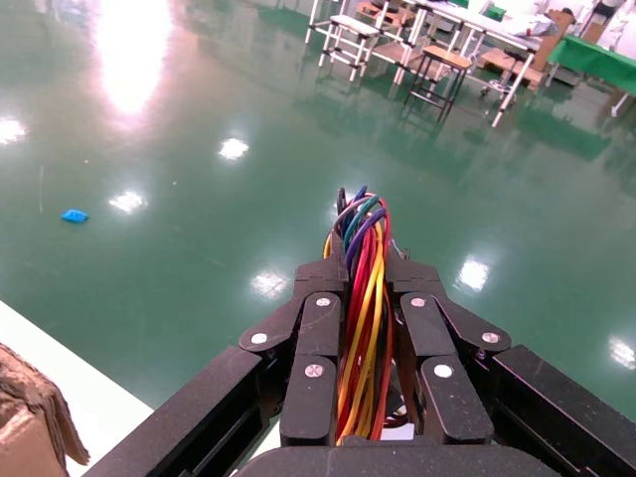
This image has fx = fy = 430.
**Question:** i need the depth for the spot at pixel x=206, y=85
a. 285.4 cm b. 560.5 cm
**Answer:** a

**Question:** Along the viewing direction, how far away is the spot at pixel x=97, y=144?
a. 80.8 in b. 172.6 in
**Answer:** a

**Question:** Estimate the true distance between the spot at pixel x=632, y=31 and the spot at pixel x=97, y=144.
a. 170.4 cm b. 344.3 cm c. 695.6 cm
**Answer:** c

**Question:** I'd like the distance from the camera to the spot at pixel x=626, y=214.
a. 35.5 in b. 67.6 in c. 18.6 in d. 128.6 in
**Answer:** d

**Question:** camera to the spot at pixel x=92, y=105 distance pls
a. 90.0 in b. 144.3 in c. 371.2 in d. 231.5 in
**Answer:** a

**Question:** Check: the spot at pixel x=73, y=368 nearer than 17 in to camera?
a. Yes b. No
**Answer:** b

